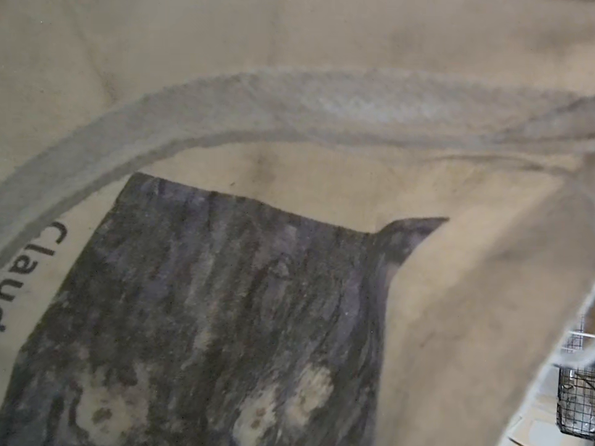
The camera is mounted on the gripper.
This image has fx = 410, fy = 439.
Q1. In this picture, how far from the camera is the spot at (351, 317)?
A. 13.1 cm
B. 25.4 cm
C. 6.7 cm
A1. A. 13.1 cm

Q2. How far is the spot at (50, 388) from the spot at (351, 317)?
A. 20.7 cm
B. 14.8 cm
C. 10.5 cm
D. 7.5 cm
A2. C. 10.5 cm

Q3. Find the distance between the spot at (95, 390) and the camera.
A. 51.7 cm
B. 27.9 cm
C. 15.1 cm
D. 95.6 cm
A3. C. 15.1 cm

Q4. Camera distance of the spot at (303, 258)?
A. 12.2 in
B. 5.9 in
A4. B. 5.9 in

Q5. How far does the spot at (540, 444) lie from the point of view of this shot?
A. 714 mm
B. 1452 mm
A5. A. 714 mm

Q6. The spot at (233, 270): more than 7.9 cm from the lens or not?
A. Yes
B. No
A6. A. Yes

